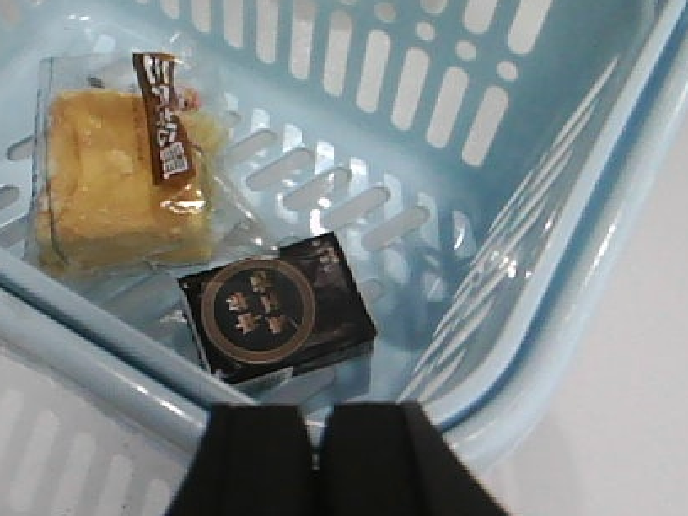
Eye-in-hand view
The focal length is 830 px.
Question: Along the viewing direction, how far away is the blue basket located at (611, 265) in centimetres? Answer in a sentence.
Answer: Measured from the camera, the blue basket located at (611, 265) is 20.3 cm away.

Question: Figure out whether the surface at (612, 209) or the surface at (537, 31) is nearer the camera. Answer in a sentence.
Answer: Of the surface at (612, 209) and the surface at (537, 31), the one nearer the lens is the surface at (612, 209).

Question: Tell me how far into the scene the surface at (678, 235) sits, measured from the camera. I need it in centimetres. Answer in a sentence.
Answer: Looking through the camera, the surface at (678, 235) is about 42.3 cm away.

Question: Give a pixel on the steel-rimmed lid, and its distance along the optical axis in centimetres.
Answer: I don't see a steel-rimmed lid.

